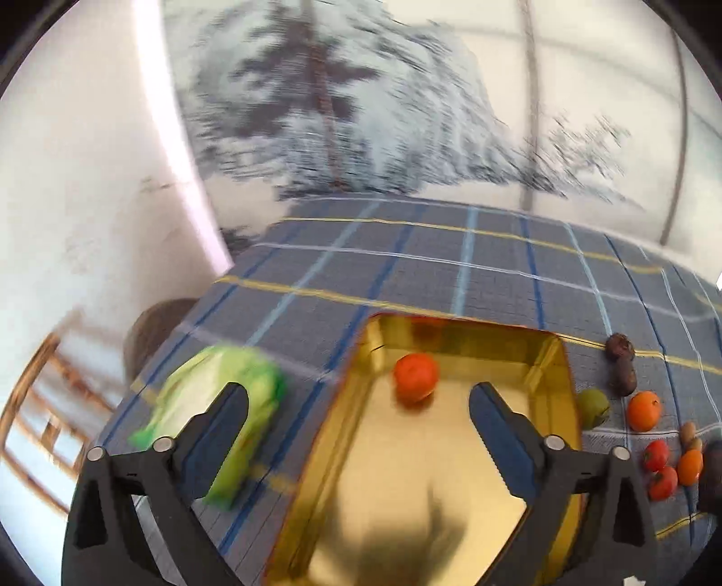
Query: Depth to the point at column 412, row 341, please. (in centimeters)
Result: 25 centimeters
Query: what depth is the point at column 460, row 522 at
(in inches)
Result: 6 inches
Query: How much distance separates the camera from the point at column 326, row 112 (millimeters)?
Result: 548 millimeters
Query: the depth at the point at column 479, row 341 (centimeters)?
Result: 23 centimeters
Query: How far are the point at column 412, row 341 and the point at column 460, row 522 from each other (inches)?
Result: 6 inches
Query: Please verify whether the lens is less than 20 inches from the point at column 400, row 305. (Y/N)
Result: Y
